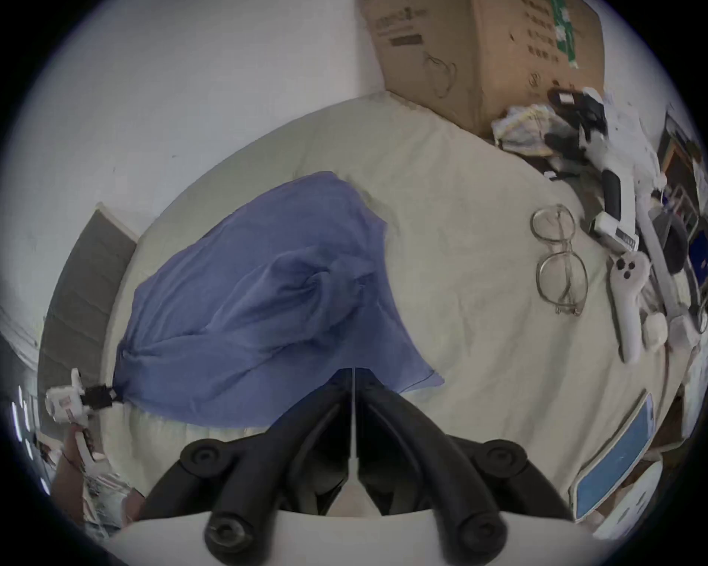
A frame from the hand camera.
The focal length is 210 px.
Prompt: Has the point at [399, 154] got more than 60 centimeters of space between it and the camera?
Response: No

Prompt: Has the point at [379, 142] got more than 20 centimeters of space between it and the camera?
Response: Yes

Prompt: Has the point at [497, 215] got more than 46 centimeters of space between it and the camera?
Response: No

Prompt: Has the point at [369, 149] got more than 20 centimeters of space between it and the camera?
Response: Yes

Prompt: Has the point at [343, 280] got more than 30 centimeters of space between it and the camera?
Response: No

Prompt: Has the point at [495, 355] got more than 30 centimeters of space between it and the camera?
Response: No

